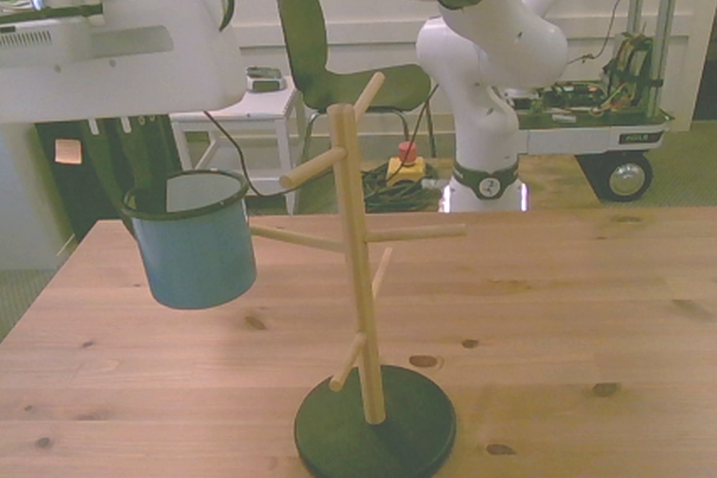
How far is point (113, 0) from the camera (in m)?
0.40
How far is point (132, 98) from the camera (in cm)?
42.4
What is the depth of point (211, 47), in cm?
39.5
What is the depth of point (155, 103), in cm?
42.2
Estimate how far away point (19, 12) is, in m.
0.42
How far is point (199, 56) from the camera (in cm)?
39.8
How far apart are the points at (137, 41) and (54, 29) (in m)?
0.06
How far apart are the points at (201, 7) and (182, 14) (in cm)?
1.2
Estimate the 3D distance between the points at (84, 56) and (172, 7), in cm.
7.7
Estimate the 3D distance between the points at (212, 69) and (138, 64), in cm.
5.3
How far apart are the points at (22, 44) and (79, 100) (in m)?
0.05
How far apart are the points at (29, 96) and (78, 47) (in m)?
0.06
